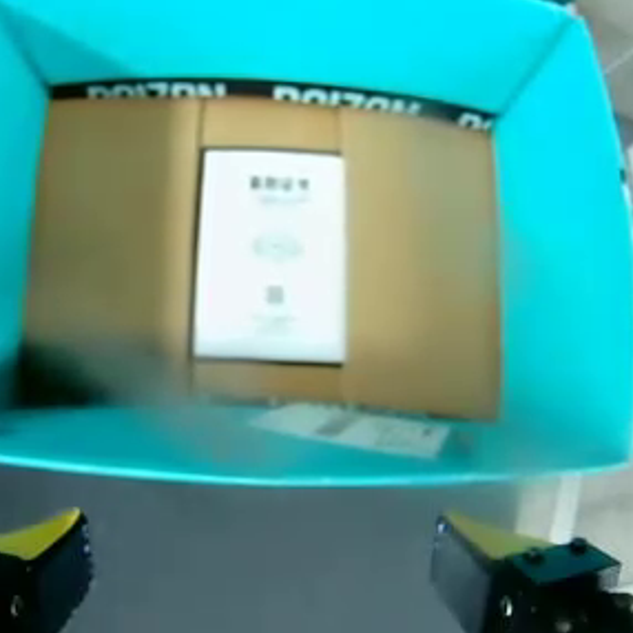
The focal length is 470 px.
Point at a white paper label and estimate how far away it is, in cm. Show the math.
Location: (271, 257)
Opposite edges: (197, 253), (345, 258)
Apparent size = √((345 − 197)² + (258 − 253)²) = 148 px
Physical size ≈ 11.2 cm
Depth = focal length × physical size / apparent size = 470 × 11.2 / 148 = 35.6 cm
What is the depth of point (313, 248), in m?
0.347
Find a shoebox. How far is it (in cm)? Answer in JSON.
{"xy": [266, 211], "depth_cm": 34.7}
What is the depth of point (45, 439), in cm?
21.9
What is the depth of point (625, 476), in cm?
49.3
